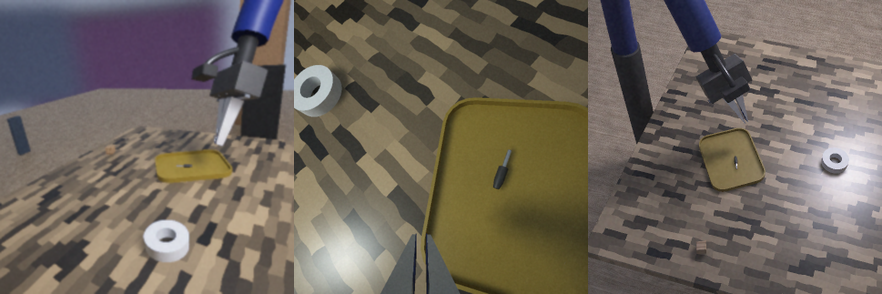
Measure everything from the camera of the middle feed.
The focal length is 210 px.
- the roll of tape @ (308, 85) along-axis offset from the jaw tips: 17.6 centimeters
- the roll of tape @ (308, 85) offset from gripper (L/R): left 15.7 centimeters
